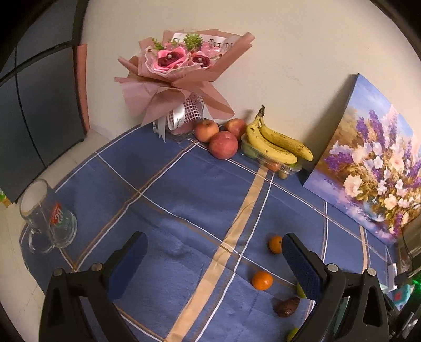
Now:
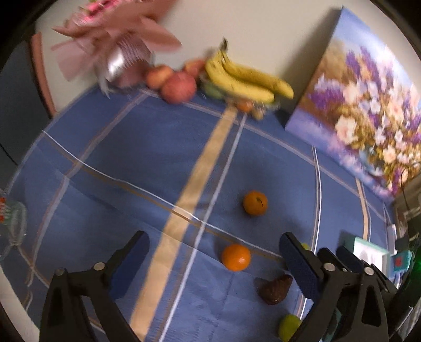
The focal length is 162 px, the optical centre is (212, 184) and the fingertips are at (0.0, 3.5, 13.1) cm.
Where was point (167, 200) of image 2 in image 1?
[217, 236]
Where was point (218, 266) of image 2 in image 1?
[248, 286]
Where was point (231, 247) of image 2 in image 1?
[259, 273]
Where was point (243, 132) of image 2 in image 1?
[271, 188]
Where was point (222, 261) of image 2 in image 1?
[252, 282]
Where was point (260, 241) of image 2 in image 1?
[279, 272]
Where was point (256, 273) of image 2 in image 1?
[274, 294]
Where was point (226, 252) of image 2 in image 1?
[255, 276]
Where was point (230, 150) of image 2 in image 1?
[262, 205]
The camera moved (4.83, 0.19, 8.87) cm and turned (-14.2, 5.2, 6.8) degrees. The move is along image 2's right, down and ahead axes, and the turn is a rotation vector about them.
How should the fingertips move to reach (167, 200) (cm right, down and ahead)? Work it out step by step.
Same point in image 1: (217, 236)
Lens distortion: small
With the camera's turn undone = (217, 236) rotated by (14.2, -5.2, -6.8) degrees = (206, 194)
Disparity in x = 206 - 167 = 39 px
Pixels from centre = 206 - 212 = -6 px
Depth = (focal length · move right - pixels from centre · move ahead) / disparity = (162 · 4.83 - (-6) · 8.87) / 39 = (782.46 - (-53.22)) / 39 = 835.68 / 39 = 21.4 cm
Right of the camera ≈ -6.2 cm
Down from the camera ≈ 2.1 cm
Offset = (right, down, depth) - fingertips = (-6.2, 2.1, 21.4) - (0.0, 3.5, 13.1) = (-6.2, -1.4, 8.3) cm
Would the fingertips close on that exact spot? no
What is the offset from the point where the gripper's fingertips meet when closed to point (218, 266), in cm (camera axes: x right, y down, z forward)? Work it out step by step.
Same point in image 1: (248, 286)
Lens distortion: too large to triangulate
Depth ≈ 18.8 cm
Right of the camera ≈ 0.7 cm
Down from the camera ≈ 10.4 cm
Offset = (right, down, depth) - fingertips = (0.7, 10.4, 18.8) - (0.0, 3.5, 13.1) = (0.7, 6.9, 5.7) cm
Would the fingertips close on that exact spot? no
